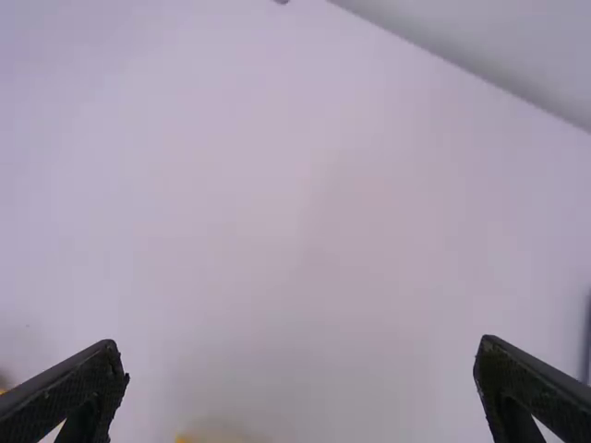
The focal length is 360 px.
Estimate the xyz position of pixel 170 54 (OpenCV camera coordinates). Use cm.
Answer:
(-9.9, -13.4, 28.2)

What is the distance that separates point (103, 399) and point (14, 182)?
20.5 cm

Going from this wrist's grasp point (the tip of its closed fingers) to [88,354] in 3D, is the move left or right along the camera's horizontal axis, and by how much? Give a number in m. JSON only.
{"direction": "left", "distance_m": 0.048}

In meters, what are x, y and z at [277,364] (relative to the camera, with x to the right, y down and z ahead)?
(-0.012, 0.084, 0.219)

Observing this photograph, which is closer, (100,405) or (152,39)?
(100,405)

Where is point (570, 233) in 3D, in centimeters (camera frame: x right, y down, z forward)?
(22.7, 0.7, 29.8)

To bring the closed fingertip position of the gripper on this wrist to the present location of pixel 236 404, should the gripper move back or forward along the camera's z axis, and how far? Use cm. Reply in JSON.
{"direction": "forward", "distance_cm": 11.3}

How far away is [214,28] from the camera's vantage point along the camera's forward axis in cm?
30.0

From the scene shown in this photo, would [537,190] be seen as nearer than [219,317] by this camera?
No

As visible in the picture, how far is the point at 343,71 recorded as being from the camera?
1.019 feet

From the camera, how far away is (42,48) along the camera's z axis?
263 mm

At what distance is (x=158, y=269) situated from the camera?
0.225 metres

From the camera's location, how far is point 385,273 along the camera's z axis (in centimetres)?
25.3

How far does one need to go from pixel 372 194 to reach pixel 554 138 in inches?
7.90

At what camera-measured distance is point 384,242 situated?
261mm

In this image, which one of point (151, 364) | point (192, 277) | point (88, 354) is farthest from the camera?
point (192, 277)

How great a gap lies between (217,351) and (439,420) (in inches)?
5.72

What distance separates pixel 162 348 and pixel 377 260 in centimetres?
15.0

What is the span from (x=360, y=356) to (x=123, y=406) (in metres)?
0.141

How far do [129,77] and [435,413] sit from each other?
31.5 centimetres

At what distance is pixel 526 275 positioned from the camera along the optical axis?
27.5cm

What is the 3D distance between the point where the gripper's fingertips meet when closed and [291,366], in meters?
0.135

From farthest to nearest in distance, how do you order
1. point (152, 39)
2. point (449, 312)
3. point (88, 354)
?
point (152, 39), point (449, 312), point (88, 354)

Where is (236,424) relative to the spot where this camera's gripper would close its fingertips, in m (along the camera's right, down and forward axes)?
(-0.035, 0.078, 0.109)

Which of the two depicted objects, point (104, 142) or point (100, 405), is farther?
point (104, 142)

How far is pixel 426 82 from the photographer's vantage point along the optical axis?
1.068 feet

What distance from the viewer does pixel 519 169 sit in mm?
312
